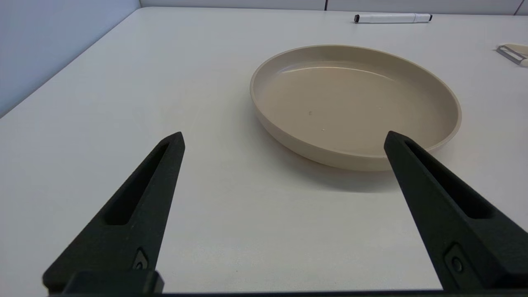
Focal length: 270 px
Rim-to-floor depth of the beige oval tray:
3 cm
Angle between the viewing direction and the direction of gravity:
47°
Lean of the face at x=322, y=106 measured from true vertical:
88°
